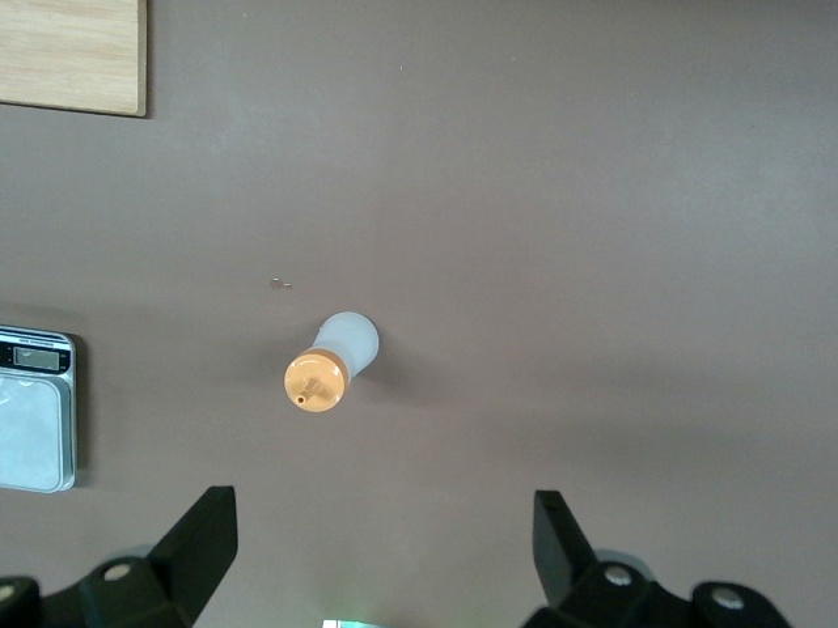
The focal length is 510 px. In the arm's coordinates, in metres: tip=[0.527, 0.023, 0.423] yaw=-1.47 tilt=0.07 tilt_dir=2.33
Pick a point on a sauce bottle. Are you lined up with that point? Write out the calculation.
Sauce bottle: pixel (331, 360)
Spot straight below the gripper: (431, 308)
Gap right in the picture ≈ -0.081 m
Gap up in the picture ≈ -0.022 m
Picture right, in the arm's axes = (cos(yaw), sin(yaw)) = (cos(-1.47), sin(-1.47)) = (0.101, -0.995)
Picture up, in the arm's axes = (-sin(yaw), cos(yaw)) = (0.995, 0.101)
Move = gap right × picture right + gap up × picture up = -0.081 × (0.101, -0.995) + (-0.022) × (0.995, 0.101) = (-0.030, 0.078) m
Target = tip + move = (0.527, 0.023) + (-0.030, 0.078) = (0.497, 0.101) m
Distance to move = √((-0.030)² + 0.078²) = 0.084 m
Lined up (within 0.02 m)? 0.084 ≥ 0.02, so no
